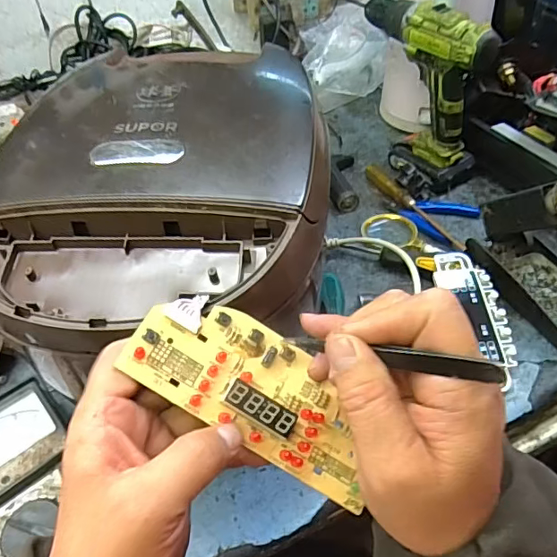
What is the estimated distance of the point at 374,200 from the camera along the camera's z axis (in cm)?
71.4

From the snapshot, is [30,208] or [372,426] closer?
[372,426]

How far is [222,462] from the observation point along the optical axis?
245 mm

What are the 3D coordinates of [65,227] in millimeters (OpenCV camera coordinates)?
(-141, -34, 336)

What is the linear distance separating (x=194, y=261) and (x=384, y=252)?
1.066ft

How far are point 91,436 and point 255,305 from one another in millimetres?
135

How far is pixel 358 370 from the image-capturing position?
0.23 m

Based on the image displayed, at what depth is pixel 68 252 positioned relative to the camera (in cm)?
34.0

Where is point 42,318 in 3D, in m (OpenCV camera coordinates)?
(-0.141, 0.024, 0.303)

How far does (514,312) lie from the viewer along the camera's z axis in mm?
549

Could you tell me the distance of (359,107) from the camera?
2.933ft

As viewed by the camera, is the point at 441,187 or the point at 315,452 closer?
the point at 315,452

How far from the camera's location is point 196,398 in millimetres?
271

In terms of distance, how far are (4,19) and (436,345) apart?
2.881 ft

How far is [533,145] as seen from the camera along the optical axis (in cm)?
66.2

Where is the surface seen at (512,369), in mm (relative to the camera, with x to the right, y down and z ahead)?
(230, 89, 497)

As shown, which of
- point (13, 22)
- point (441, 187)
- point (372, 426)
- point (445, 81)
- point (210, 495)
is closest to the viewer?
point (372, 426)

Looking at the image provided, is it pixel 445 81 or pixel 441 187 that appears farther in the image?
pixel 441 187

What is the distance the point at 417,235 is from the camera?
637mm

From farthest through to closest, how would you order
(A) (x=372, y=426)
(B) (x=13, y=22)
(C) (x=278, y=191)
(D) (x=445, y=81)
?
(B) (x=13, y=22), (D) (x=445, y=81), (C) (x=278, y=191), (A) (x=372, y=426)

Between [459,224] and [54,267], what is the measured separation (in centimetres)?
51.3

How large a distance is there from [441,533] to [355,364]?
0.266 ft

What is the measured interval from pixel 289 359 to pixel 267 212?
96 mm
